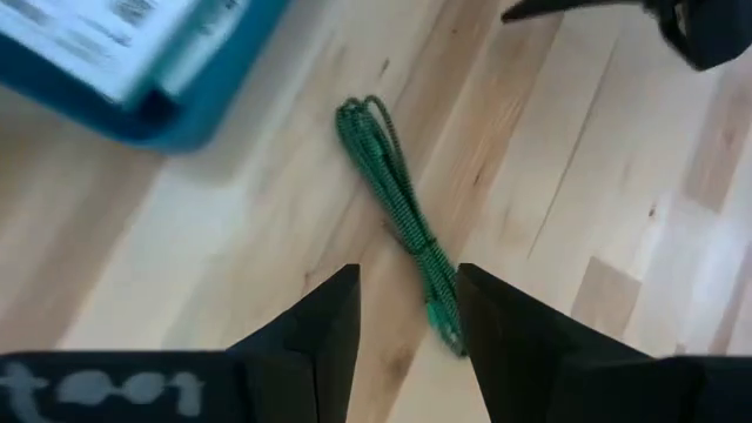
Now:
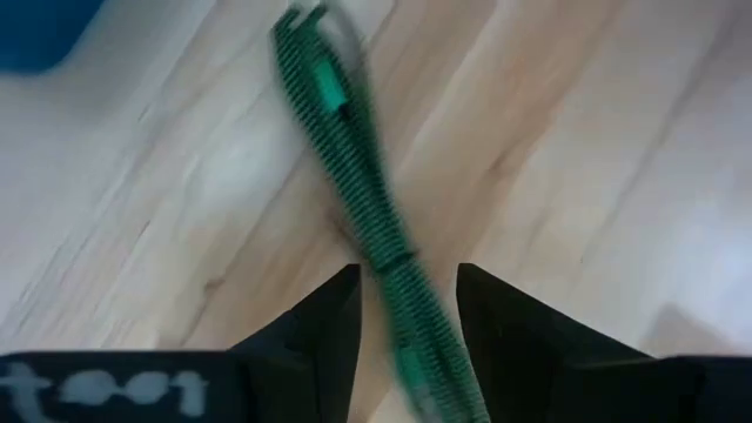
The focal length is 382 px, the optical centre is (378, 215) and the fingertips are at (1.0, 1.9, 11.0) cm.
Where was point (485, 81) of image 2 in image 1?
[465, 125]
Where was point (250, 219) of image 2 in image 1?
[330, 228]
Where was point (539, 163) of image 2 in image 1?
[503, 174]
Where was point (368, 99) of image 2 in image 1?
[395, 145]
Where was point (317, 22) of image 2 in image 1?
[366, 108]
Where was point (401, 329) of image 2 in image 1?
[430, 289]
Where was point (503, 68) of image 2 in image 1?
[475, 114]
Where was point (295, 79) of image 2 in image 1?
[354, 139]
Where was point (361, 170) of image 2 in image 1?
[397, 189]
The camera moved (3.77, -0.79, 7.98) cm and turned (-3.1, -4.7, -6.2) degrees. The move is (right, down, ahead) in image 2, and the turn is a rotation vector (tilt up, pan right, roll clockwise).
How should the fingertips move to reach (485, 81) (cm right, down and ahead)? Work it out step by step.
Same point in image 1: (465, 125)
Lens distortion: small
Without the rotation = (465, 125) rotated by (3.1, 4.7, 6.2) degrees = (511, 113)
Disparity in y = 113 - 81 = 32 px
Pixels from centre = 113 - 215 = -102 px
Depth = (focal length × move down - pixels from centre × move ahead) / disparity = (382 × (-0.79) - (-102) × 7.98) / 32 = (-301.78 - (-813.96)) / 32 = 512.18 / 32 = 16.0 cm
Right of the camera = (x - centre x) × depth / focal length = (485 - 378) × 16.0 / 382 = 4.5 cm
Down from the camera = (y - centre y) × depth / focal length = (81 - 215) × 16.0 / 382 = -5.6 cm
From the fingertips = (right, down, depth) - fingertips = (4.5, -5.6, 16.0) - (1.0, 1.9, 11.0) = (3.5, -7.5, 5.0) cm
Would the fingertips close on that exact spot? no
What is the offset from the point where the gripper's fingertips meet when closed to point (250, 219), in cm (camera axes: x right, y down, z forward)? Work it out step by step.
Same point in image 1: (330, 228)
Lens distortion: small
Without the rotation = (330, 228) rotated by (3.1, 4.7, 6.2) degrees = (362, 204)
Disparity in x = 362 - 250 = 112 px
Pixels from centre = 362 - 378 = -16 px
Depth = (focal length × move right - pixels from centre × move ahead) / disparity = (382 × 3.77 - (-16) × 7.98) / 112 = (1440.14 - (-127.68)) / 112 = 1567.82 / 112 = 14.0 cm
Right of the camera = (x - centre x) × depth / focal length = (250 - 378) × 14.0 / 382 = -4.7 cm
Down from the camera = (y - centre y) × depth / focal length = (219 - 215) × 14.0 / 382 = 0.1 cm
From the fingertips = (right, down, depth) - fingertips = (-4.7, 0.1, 14.0) - (1.0, 1.9, 11.0) = (-5.7, -1.8, 3.0) cm
Would the fingertips close on that exact spot? no
